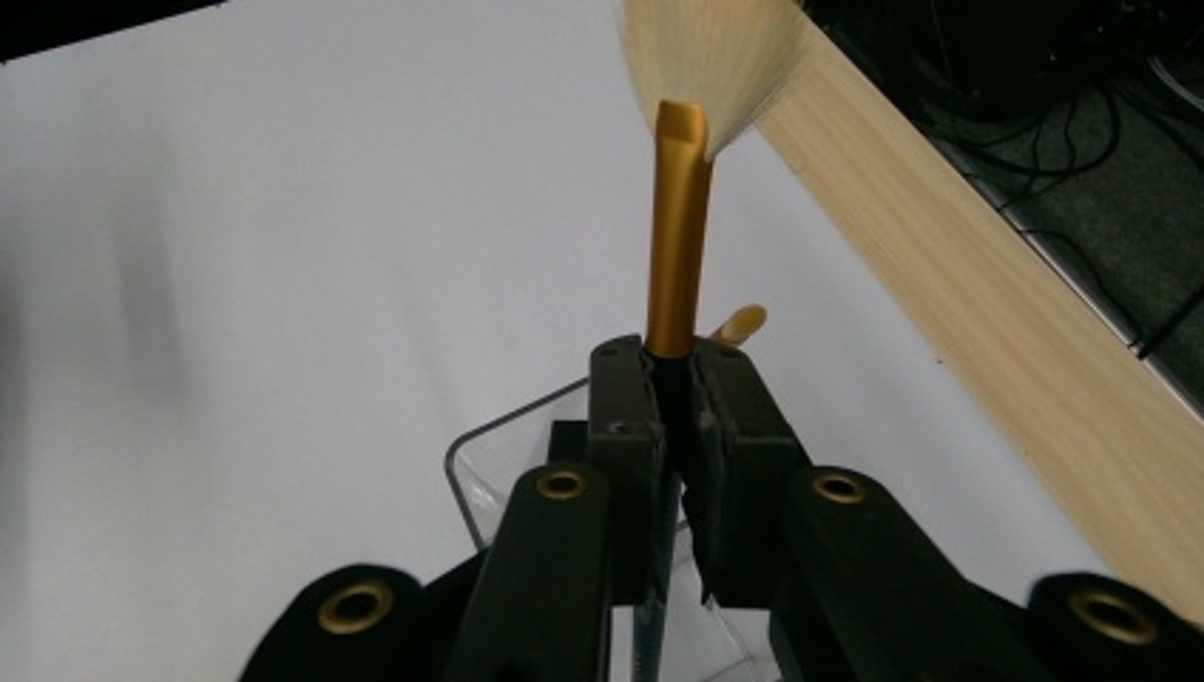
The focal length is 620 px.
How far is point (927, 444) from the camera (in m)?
0.260
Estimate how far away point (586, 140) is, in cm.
33.4
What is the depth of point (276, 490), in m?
0.253
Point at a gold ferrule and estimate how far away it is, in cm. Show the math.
Location: (682, 166)
Edge pixels: (673, 357), (686, 104)
Span in the image = sqrt((686 - 673)^2 + (357 - 104)^2) = 253 px
Actual span: about 3.7 cm
Distance = focal length * actual span / span in the image = 620 * 3.7 / 253 = 9.1 cm
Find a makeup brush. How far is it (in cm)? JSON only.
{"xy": [714, 49], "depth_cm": 8.3}
